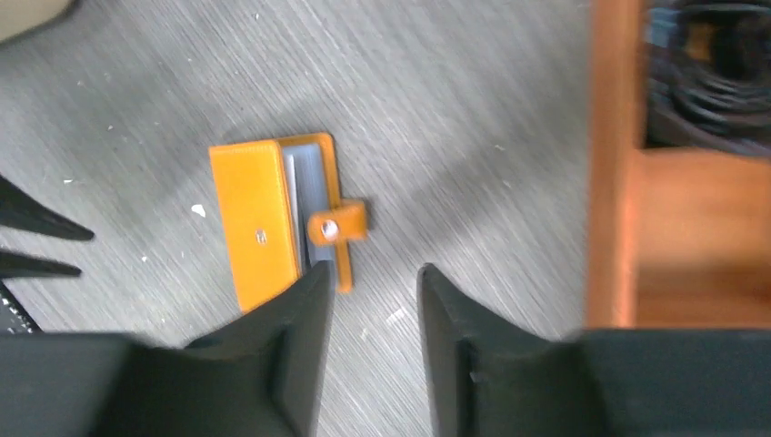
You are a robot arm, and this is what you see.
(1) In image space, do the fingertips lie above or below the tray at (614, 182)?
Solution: below
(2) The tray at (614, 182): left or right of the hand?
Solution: right
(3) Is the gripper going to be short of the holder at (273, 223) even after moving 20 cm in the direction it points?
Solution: no
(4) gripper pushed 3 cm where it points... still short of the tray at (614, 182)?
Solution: yes
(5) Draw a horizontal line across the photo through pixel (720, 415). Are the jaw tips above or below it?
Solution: above
